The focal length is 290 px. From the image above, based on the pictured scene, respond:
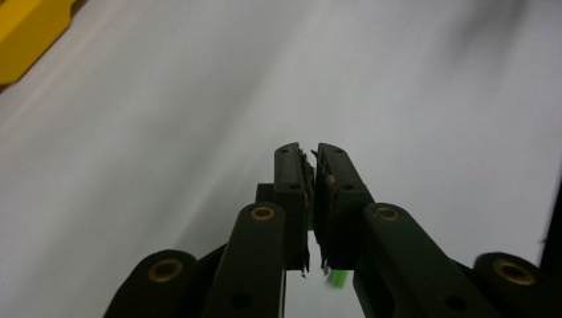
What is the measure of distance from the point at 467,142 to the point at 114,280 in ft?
0.74

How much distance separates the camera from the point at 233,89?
183mm

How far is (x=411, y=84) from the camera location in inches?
7.70

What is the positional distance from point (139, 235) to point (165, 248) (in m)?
0.02

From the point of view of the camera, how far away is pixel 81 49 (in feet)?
0.59

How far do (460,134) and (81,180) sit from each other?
0.23 meters

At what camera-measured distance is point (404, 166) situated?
180mm

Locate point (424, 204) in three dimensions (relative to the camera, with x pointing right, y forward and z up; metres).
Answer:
(0.087, 0.174, -0.028)

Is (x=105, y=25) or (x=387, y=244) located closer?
(x=387, y=244)

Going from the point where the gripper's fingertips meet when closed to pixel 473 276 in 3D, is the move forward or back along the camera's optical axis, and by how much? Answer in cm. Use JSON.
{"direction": "back", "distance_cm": 5.7}

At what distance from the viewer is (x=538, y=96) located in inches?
7.98

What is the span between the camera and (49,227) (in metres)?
0.15

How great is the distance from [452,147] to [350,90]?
0.249ft

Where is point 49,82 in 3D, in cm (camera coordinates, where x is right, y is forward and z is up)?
(-14.1, 17.4, 4.7)

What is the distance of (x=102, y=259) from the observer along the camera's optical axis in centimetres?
15.1

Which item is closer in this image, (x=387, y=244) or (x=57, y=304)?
(x=387, y=244)

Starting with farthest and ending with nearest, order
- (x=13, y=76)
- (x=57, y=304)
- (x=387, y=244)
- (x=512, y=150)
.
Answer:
(x=512, y=150) > (x=13, y=76) > (x=57, y=304) > (x=387, y=244)

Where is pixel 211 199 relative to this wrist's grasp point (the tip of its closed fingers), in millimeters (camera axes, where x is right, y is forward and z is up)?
(-49, 50, -15)

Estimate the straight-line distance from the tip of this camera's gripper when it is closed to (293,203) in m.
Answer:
0.04

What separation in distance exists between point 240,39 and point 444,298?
18.7cm

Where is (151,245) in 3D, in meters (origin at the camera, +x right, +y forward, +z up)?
(-0.070, 0.154, -0.047)

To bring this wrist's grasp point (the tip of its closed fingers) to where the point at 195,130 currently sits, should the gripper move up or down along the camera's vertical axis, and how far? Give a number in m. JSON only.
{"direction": "up", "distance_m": 0.025}

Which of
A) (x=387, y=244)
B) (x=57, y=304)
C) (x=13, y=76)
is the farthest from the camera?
(x=13, y=76)

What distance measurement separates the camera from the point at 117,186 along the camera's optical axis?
161 millimetres

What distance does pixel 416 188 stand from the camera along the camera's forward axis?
17.6cm

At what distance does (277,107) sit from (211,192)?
0.217 feet

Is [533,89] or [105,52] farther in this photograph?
[533,89]
